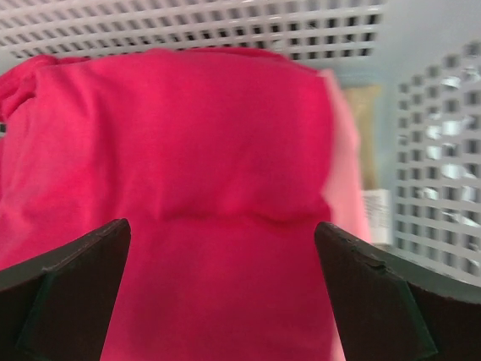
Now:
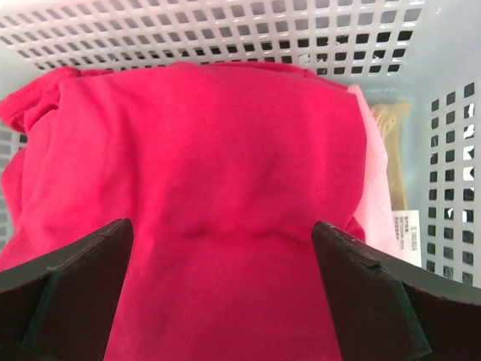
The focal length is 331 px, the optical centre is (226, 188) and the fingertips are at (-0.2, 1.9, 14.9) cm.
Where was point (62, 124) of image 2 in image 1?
[40, 113]
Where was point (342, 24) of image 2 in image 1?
[313, 10]
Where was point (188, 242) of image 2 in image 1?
[166, 224]
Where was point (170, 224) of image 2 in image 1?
[147, 207]
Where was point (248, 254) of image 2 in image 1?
[224, 235]
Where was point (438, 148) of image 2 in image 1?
[405, 129]
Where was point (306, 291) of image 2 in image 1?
[279, 267]
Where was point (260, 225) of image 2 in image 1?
[234, 207]
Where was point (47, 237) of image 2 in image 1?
[27, 223]
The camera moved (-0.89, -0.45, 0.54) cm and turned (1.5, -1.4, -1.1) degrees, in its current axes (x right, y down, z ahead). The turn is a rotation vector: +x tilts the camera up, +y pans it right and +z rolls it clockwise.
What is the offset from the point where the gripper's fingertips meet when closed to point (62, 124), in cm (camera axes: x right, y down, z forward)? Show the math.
Match in image 1: (40, 113)
Lens distortion: small
Corrected for the turn = (40, 113) rotated by (-1.5, 1.4, 1.1) degrees = (53, 120)
Parallax in x = 53 − 62 = -9 px, too small to triangulate
Depth by eye ≈ 20.4 cm
Right of the camera = (x − centre x) × depth / focal length = (62 − 226) × 20.4 / 331 = -10.1 cm
Down from the camera = (y − centre y) × depth / focal length = (124 − 188) × 20.4 / 331 = -3.9 cm
Offset = (right, down, depth) − fingertips = (-10.1, -3.9, 20.4) − (-0.2, 1.9, 14.9) = (-9.9, -5.8, 5.5) cm
If I closed now, would that point be between the fingertips? no
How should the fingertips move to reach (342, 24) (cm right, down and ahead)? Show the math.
Match in image 1: (313, 10)
Lens distortion: small, but the parallax is too slight for a reliable depth
Depth by eye ≈ 16.9 cm
Right of the camera = (x − centre x) × depth / focal length = (342 − 226) × 16.9 / 331 = 5.9 cm
Down from the camera = (y − centre y) × depth / focal length = (24 − 188) × 16.9 / 331 = -8.4 cm
Offset = (right, down, depth) − fingertips = (5.9, -8.4, 16.9) − (-0.2, 1.9, 14.9) = (6.1, -10.3, 2.0) cm
If I closed now, would that point be between the fingertips? no
